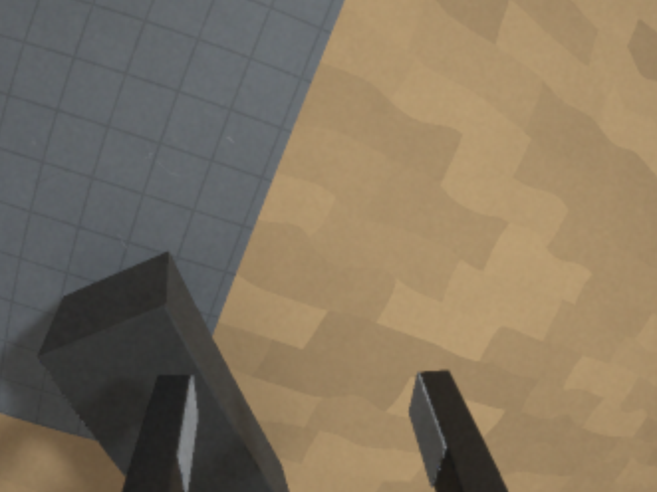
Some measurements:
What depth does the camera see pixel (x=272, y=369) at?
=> 19.8 cm
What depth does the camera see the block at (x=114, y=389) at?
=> 13.7 cm
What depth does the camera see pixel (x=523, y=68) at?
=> 18.2 cm
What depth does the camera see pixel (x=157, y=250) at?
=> 16.9 cm
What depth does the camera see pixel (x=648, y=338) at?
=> 26.2 cm
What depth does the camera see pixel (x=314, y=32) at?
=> 15.8 cm
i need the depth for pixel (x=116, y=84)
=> 14.7 cm
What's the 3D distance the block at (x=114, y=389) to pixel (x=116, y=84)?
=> 9.4 cm
